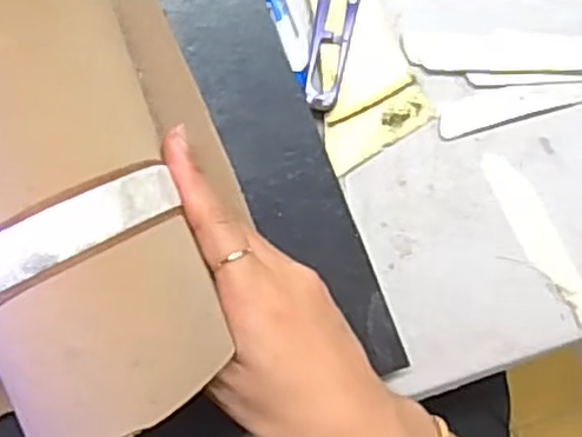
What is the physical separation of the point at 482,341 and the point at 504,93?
0.445 feet

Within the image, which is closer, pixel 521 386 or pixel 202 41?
pixel 202 41

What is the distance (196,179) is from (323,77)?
0.113 metres

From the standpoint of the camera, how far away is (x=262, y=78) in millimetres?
384

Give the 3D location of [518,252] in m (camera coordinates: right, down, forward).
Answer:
(0.123, 0.018, 0.422)

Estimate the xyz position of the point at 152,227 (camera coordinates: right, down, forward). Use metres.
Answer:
(-0.053, 0.003, 0.281)

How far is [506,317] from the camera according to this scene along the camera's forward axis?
0.426 meters

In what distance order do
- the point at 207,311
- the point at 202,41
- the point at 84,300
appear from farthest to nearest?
the point at 202,41
the point at 207,311
the point at 84,300

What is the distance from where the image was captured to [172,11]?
37.6 centimetres

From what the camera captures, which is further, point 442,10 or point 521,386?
point 521,386

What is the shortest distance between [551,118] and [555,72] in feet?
0.082

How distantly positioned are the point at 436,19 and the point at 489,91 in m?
0.048

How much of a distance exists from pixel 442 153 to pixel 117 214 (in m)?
0.213

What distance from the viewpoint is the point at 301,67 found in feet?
1.307

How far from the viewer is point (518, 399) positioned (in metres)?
1.285

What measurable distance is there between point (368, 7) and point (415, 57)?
1.47 inches

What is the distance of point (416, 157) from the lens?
416mm

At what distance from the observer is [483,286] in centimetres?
42.4

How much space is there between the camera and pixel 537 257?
424 mm

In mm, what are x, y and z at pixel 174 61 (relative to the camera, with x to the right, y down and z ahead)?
(-59, -79, 371)

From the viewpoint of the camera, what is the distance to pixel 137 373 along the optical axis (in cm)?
25.9

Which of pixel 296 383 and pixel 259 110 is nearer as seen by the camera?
pixel 296 383

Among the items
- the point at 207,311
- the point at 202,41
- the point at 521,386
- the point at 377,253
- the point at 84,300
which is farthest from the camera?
the point at 521,386
